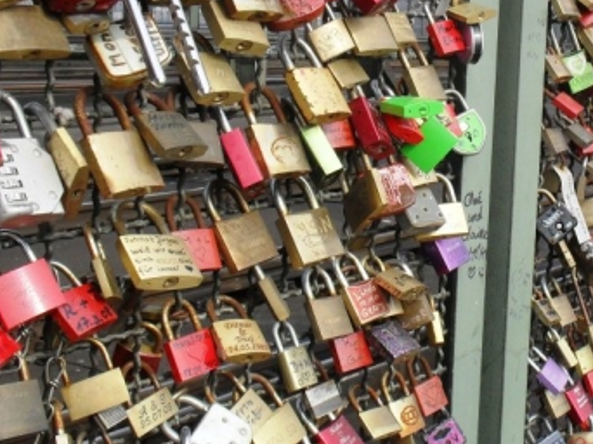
[request] Give me the width of the brass padlock at pixel (117, 155), please. Use m.
[reply] 0.036
[request] What's the span of the brass padlock at pixel (117, 155) along its longest direction? Use m.
[reply] 0.073
[request] Between the green padlock at pixel (469, 127) and the brass padlock at pixel (117, 155), which is at greater depth?
[reply] green padlock
